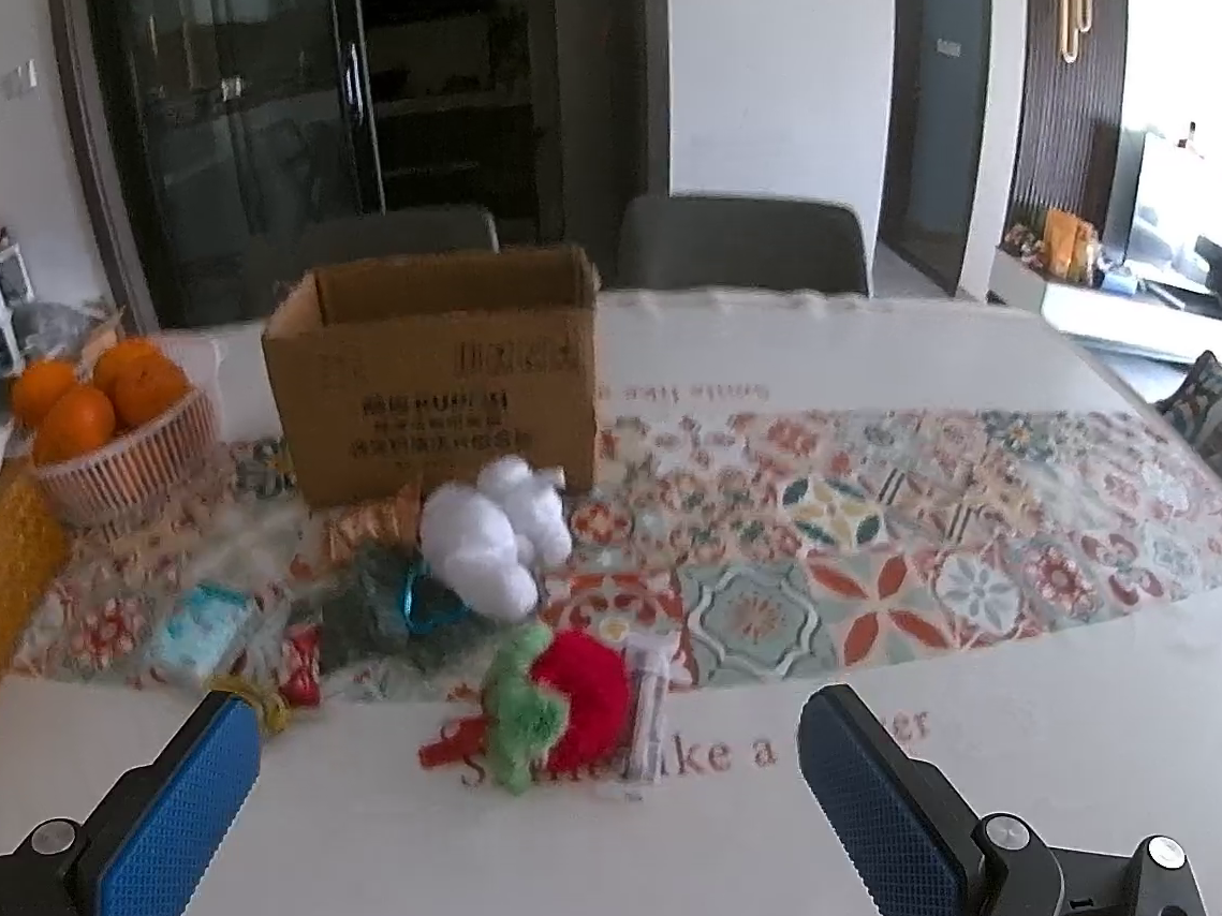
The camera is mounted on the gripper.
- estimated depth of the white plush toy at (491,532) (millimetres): 383
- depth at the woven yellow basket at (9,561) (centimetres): 40.8
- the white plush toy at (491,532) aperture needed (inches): 3.4
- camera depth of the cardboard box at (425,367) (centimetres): 43.3
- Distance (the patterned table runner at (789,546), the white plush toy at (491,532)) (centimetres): 22.2
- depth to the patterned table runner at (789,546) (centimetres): 45.3
